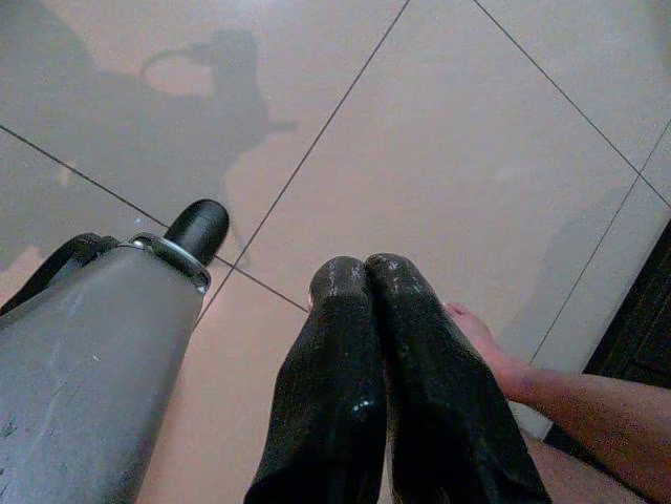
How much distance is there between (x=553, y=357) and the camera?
0.857 metres

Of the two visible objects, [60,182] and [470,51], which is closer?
[60,182]

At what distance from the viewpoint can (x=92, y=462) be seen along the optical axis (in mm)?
104

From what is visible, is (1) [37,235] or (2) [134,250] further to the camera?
(1) [37,235]

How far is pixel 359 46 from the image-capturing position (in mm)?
640

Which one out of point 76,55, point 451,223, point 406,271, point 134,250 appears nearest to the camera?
point 406,271

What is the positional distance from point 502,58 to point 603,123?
25.4 centimetres

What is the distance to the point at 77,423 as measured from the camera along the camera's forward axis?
0.109 metres

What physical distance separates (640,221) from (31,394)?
3.466ft

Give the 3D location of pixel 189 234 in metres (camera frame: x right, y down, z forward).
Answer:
(-0.186, -0.018, 0.546)

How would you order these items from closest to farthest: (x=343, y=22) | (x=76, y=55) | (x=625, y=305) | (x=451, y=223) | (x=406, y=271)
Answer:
1. (x=406, y=271)
2. (x=76, y=55)
3. (x=343, y=22)
4. (x=451, y=223)
5. (x=625, y=305)

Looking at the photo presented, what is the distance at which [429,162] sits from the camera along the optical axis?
709 millimetres

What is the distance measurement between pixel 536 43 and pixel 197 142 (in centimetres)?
60.6

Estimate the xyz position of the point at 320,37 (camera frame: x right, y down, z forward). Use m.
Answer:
(-0.020, -0.310, 0.621)

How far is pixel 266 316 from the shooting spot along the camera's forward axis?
654 millimetres

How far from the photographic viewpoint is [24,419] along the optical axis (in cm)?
10.1

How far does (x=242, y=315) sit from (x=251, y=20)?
1.388ft

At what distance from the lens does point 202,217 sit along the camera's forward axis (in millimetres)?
575

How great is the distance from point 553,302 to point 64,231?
84.6 cm

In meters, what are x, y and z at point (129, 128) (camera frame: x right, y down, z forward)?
(-0.271, -0.159, 0.562)

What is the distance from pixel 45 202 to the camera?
0.548 meters

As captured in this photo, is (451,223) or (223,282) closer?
(223,282)

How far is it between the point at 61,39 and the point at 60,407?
0.577 metres
